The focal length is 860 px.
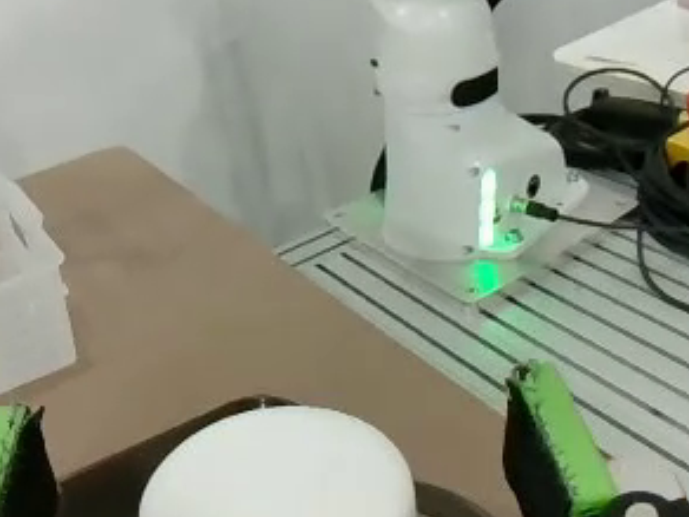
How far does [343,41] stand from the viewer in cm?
172.7

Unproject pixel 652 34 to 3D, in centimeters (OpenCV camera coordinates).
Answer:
(44.2, -30.4, 113.3)

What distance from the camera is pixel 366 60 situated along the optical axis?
1.770 meters

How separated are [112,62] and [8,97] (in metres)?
0.201

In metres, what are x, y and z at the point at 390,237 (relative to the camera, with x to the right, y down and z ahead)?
(0.045, -0.020, 0.826)

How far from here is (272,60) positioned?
164.9cm

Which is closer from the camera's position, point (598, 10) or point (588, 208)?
point (588, 208)

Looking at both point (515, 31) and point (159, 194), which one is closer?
point (159, 194)

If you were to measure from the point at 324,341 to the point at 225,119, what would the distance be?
1209 mm

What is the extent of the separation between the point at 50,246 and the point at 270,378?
0.488 ft

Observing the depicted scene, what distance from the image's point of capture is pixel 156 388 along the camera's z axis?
1.553ft

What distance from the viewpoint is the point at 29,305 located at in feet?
1.509

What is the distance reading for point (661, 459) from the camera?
557 millimetres

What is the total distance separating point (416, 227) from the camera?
799 millimetres

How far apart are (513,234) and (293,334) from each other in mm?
348

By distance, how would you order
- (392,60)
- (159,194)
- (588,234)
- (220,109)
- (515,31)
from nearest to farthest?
(159,194), (392,60), (588,234), (220,109), (515,31)

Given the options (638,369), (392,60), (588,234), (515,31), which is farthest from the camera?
(515,31)

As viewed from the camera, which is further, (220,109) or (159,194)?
(220,109)

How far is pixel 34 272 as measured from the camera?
0.453m

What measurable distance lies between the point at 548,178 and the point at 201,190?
0.970 metres

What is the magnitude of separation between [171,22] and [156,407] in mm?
1183

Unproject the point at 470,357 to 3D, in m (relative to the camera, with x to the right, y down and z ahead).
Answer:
(0.102, 0.080, 0.684)

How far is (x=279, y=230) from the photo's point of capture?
1.799 metres
